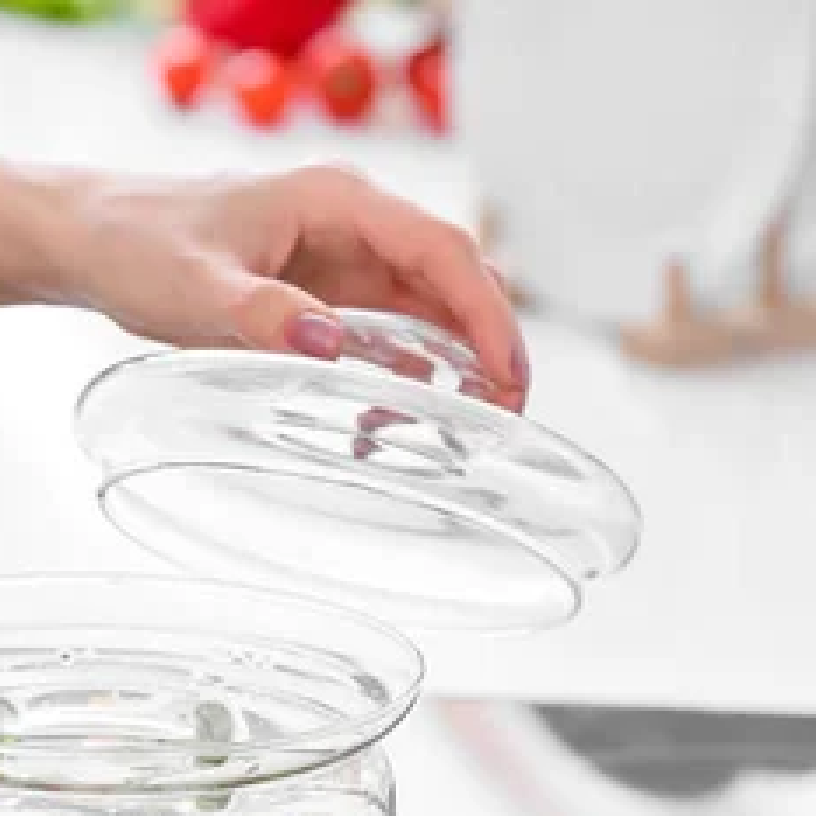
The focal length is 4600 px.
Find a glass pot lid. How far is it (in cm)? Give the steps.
Position in the image: (358, 481)
Edge pixels: (78, 418), (632, 537)
Span in pixels = sqrt((632 - 78)**2 + (537 - 418)**2) = 567 px
Real span ~ 17.0 cm
Distance from the camera = focal length * real span / span in pixels = 4600 * 17.0 / 567 = 137.9 cm
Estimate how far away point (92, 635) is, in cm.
148.5
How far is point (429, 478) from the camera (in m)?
1.34
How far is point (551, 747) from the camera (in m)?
1.73
